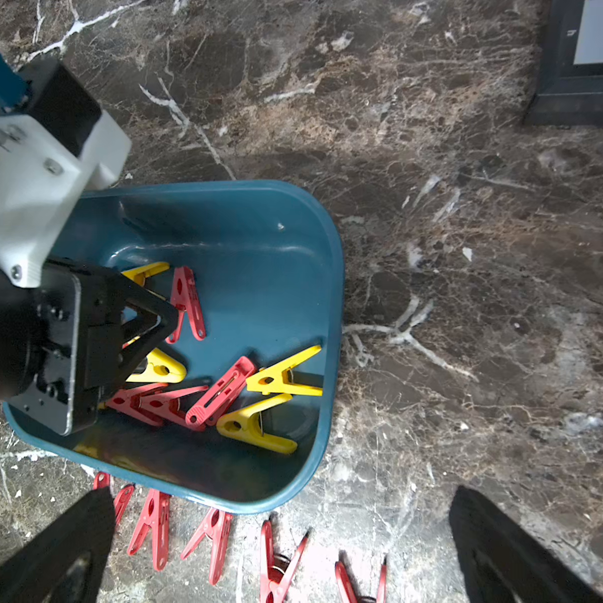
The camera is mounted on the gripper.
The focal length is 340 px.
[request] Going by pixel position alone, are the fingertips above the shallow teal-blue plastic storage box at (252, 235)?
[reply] No
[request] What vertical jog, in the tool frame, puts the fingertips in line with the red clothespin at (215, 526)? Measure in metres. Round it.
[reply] Down 0.14 m
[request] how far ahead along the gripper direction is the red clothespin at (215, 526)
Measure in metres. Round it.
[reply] Roughly 0.08 m
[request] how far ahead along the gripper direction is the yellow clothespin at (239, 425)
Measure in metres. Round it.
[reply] Roughly 0.12 m
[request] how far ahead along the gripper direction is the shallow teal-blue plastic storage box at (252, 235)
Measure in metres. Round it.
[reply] Roughly 0.18 m
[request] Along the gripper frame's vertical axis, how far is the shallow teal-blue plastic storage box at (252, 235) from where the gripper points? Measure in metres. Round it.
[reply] Up 0.02 m
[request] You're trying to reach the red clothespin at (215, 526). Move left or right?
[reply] Left
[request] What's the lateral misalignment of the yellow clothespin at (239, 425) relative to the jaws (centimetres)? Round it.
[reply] Left 3 cm
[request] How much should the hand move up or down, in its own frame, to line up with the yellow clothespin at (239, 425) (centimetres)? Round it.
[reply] Down 9 cm
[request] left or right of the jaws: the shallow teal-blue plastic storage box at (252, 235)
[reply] Left
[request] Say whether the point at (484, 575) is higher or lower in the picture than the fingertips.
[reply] Lower
